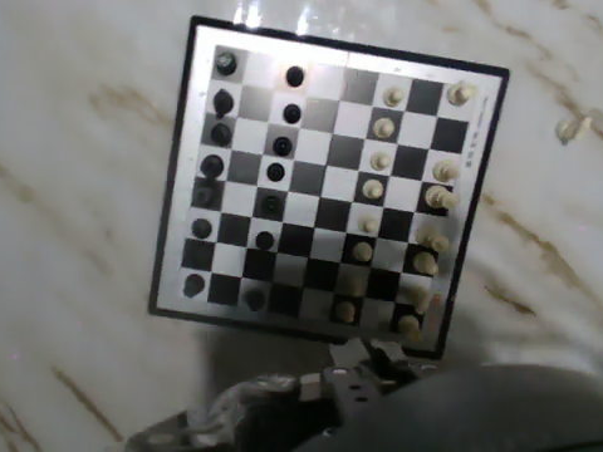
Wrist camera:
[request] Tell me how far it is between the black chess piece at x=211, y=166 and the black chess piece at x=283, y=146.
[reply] 52mm.
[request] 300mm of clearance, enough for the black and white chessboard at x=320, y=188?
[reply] Yes.
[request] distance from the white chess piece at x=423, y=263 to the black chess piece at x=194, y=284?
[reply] 167mm.
